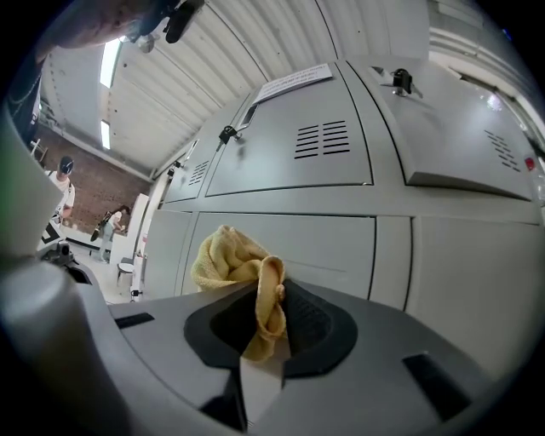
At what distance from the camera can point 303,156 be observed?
0.148 metres

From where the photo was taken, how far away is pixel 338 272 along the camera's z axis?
0.094 metres

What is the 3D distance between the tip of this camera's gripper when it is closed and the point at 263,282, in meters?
0.011

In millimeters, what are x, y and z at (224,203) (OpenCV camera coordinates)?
(-77, -20, 194)

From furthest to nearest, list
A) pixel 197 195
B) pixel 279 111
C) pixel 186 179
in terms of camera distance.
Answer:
pixel 186 179 > pixel 197 195 > pixel 279 111

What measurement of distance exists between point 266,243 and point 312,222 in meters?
0.052

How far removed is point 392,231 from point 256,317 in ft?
0.421

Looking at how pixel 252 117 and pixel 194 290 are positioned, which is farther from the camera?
pixel 252 117

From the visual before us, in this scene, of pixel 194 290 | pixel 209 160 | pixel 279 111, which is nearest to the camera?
pixel 194 290

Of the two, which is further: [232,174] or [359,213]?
[232,174]

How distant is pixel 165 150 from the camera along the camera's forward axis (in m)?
2.352

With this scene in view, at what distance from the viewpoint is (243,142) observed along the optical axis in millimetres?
230

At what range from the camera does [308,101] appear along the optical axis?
18.2cm

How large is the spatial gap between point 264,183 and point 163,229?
34.0 centimetres

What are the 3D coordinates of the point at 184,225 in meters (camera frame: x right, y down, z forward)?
(-0.190, 0.018, 0.242)

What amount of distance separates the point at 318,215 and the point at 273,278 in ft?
0.228

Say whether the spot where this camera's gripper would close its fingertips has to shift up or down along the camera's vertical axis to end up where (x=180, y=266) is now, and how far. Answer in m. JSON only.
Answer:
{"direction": "down", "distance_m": 0.044}

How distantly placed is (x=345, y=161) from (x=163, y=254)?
41.1 centimetres

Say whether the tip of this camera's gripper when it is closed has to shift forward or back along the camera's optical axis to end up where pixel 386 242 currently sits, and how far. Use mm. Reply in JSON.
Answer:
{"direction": "back", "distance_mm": 24}

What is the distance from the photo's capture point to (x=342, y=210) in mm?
108

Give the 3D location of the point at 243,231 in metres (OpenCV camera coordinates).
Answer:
(-0.036, 0.018, 0.156)

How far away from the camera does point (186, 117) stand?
152.1 centimetres

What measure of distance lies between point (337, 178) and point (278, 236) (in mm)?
85

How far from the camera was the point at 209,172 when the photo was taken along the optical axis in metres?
0.259

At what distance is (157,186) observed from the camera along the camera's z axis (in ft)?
9.499

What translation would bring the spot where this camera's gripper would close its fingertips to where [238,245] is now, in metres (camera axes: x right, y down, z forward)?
(-0.026, -0.026, 0.010)

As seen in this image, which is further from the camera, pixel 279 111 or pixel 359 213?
pixel 279 111
